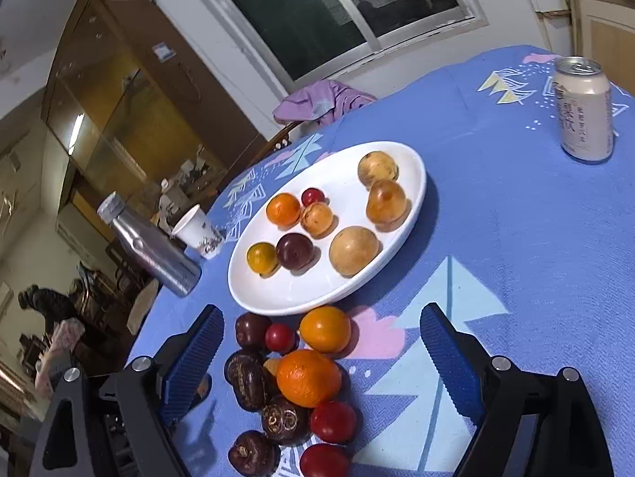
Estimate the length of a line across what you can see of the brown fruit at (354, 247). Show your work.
Actual size ≈ 4.4 cm
Edge pixels: (333, 266), (372, 232)
Size in pixels = √((372 - 333)² + (266 - 232)²) = 52 px
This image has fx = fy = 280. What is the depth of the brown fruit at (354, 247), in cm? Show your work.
Depth = focal length · actual size / size in pixels = 280 · 4.4 / 52 = 23.7 cm
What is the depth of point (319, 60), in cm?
131.0
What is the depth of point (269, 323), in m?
0.247
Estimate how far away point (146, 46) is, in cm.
88.4
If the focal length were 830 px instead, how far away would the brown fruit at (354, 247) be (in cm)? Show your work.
Depth = focal length · actual size / size in pixels = 830 · 4.4 / 52 = 70.2 cm
